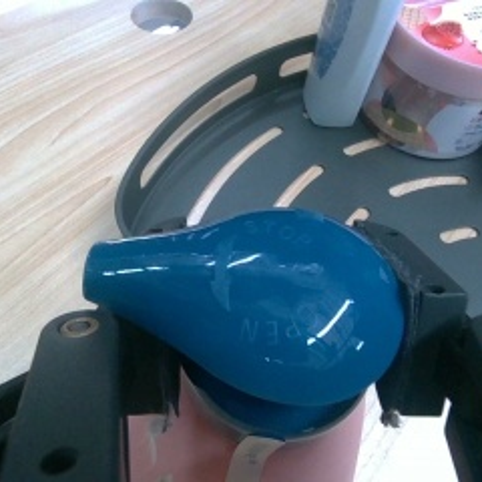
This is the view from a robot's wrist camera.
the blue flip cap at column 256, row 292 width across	5 centimeters.
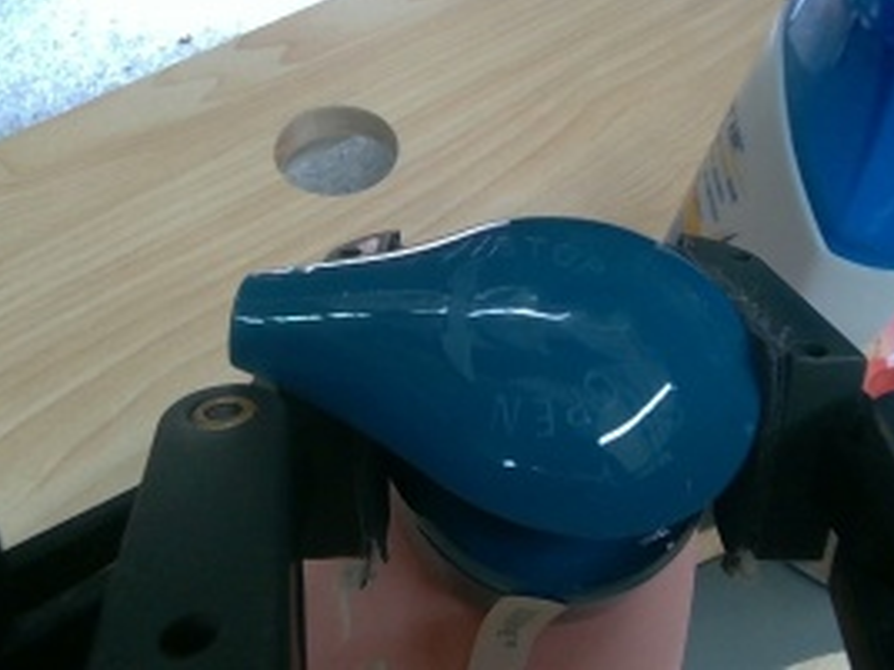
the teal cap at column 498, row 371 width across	4 centimeters.
